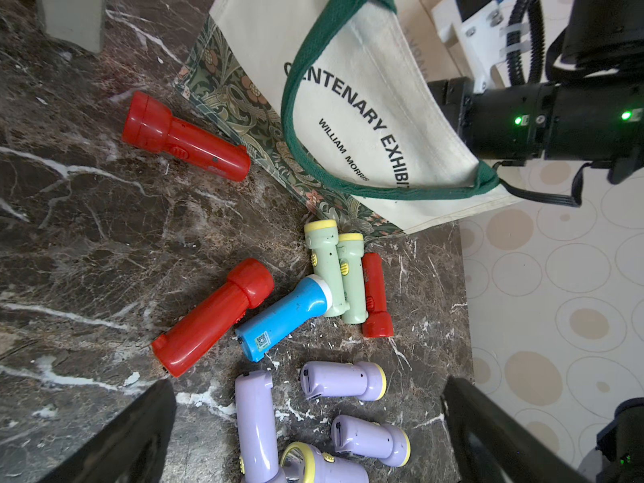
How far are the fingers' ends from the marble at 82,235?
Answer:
Looks like 24.0 centimetres.
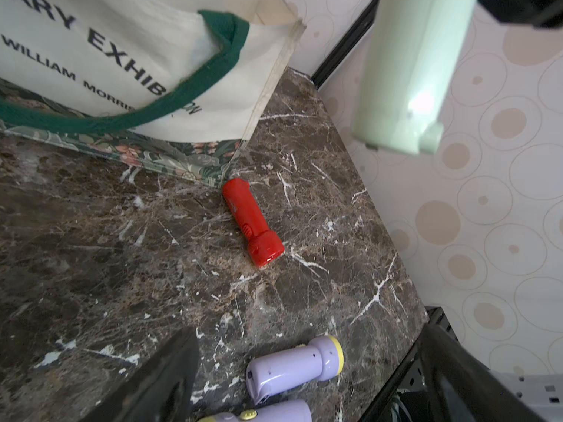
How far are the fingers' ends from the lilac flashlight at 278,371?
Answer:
Looks like 21.7 centimetres.
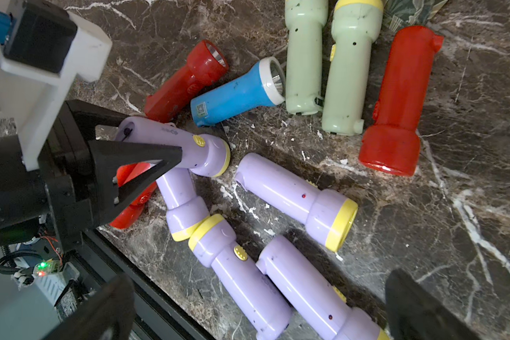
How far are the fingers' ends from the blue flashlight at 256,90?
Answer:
Looks like 20.0 centimetres.
